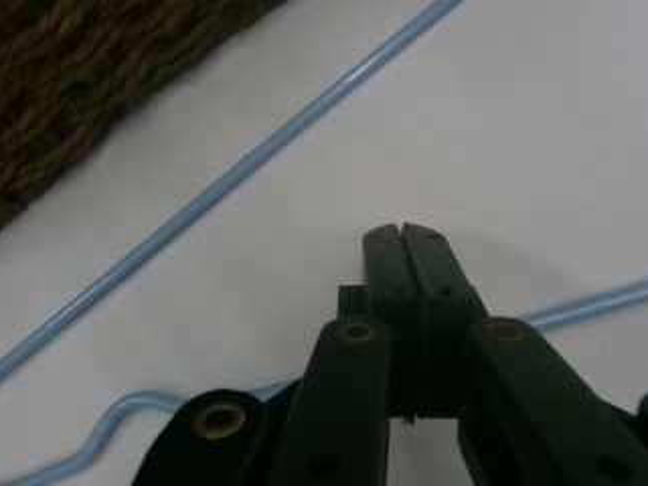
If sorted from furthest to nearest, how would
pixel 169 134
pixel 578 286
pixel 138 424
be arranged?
pixel 169 134
pixel 138 424
pixel 578 286

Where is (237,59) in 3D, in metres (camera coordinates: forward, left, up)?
(0.148, 0.028, 0.060)

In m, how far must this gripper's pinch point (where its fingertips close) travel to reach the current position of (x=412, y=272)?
0.030

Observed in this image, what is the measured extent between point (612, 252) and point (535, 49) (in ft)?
0.198

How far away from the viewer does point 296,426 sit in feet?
0.166

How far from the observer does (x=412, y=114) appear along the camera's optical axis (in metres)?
0.125

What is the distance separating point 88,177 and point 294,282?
0.083 m

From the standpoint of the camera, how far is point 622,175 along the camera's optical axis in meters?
0.104

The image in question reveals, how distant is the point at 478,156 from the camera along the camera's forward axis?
116 mm

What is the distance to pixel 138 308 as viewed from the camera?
0.136m

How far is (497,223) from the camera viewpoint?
111 mm

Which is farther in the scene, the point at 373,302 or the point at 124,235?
the point at 124,235

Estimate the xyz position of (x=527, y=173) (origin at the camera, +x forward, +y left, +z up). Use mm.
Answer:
(112, -54, 18)

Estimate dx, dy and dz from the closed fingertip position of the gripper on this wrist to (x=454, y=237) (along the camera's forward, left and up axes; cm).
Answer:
(0.2, -1.6, 0.8)

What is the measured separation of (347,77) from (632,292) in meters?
0.097

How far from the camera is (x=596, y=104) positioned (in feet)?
0.362

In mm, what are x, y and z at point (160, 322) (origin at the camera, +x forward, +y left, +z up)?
(133, 47, -23)

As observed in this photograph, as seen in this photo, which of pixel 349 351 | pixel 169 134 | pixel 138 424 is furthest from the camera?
pixel 169 134

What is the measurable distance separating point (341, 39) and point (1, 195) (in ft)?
0.386

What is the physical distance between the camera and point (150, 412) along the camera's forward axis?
0.416 feet

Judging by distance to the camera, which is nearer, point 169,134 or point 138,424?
point 138,424

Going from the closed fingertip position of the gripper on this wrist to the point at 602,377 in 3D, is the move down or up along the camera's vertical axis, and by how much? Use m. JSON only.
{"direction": "down", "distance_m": 0.025}

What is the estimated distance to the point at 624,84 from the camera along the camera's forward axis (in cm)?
10.9

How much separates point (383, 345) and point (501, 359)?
0.66 inches

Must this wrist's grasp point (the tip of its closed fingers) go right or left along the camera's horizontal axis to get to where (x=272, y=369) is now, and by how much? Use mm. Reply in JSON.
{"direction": "left", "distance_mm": 32}

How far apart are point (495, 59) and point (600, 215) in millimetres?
53
